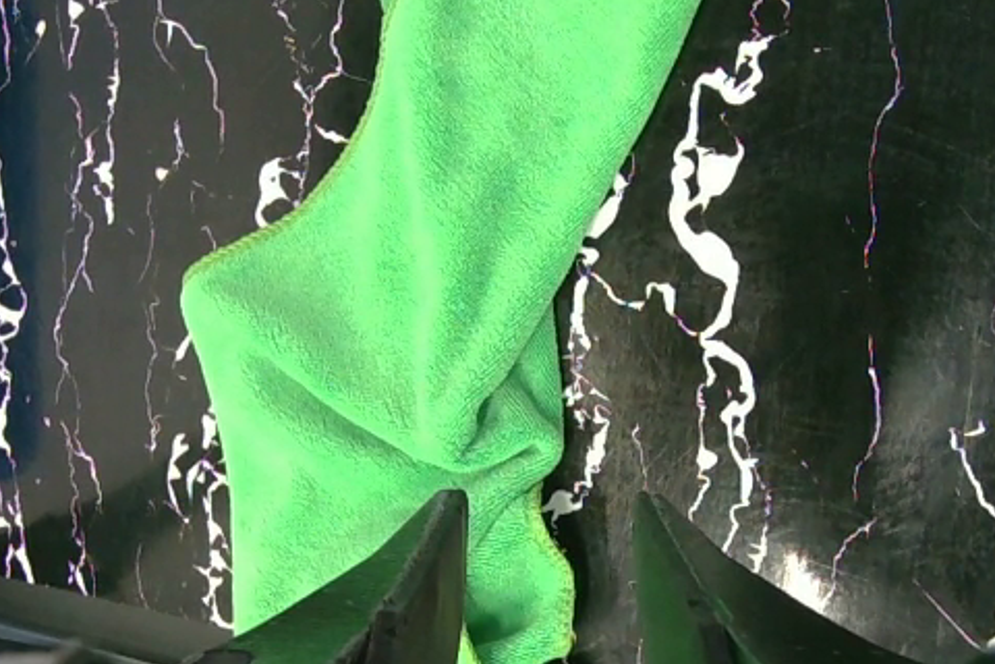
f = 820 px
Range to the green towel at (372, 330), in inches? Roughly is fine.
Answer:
12 inches
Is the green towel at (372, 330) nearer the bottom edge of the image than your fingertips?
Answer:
no
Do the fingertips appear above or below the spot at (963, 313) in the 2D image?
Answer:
below
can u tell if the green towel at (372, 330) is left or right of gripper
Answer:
left
